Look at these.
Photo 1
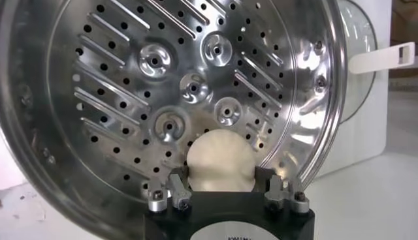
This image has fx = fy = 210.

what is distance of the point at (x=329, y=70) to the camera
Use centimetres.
23.4

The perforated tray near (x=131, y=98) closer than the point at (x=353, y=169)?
yes

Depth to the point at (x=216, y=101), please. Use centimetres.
25.7

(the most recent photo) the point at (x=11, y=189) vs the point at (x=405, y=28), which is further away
point at (x=405, y=28)

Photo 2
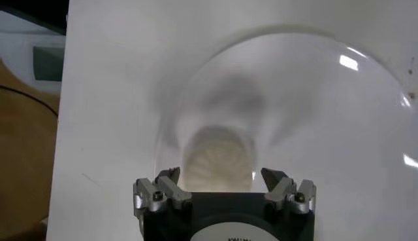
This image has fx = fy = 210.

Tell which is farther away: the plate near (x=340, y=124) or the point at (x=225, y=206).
plate near (x=340, y=124)

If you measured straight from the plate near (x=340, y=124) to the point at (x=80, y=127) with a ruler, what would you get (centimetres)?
33.1

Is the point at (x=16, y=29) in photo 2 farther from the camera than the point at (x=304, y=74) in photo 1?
yes

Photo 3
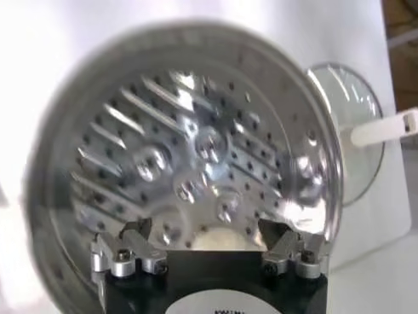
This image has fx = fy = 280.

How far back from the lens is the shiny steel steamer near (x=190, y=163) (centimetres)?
31.0

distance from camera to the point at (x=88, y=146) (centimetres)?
26.7

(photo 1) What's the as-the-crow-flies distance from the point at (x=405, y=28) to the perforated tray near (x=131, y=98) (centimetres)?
221.1

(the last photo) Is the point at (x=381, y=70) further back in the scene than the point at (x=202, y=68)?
yes

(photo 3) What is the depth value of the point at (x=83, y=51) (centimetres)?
40.2

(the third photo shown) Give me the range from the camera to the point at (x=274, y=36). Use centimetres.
53.2

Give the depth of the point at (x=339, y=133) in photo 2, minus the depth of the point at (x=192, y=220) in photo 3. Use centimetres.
-4.6

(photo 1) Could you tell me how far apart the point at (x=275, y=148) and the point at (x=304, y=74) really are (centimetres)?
10.4

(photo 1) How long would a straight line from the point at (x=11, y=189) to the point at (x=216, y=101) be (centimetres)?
34.8

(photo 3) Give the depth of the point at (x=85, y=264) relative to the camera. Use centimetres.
26.1

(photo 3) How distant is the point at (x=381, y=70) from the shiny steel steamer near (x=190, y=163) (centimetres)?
55.6

